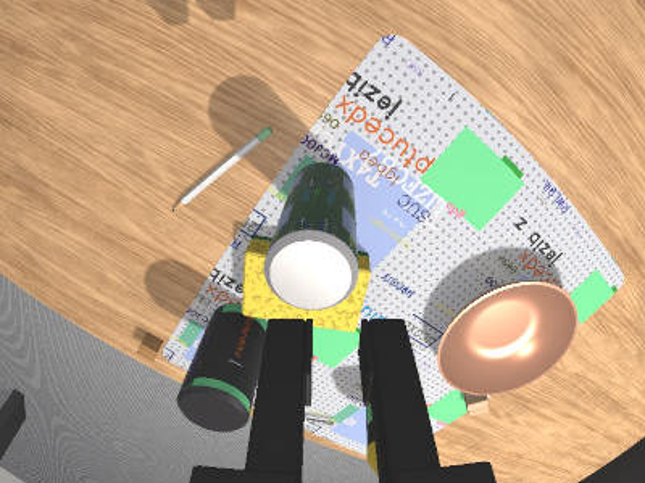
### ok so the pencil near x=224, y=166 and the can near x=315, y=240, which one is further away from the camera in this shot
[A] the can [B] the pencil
B

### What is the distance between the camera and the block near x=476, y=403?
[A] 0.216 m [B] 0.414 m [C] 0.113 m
B

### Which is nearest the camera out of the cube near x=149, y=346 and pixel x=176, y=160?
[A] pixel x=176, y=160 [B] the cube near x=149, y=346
A

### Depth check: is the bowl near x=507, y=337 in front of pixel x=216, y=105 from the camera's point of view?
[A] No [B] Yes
A

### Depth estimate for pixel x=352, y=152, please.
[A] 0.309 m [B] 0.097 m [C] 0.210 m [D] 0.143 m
A

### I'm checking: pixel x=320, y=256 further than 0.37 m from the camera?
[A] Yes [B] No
B

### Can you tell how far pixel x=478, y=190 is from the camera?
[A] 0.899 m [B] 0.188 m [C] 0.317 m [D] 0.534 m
C

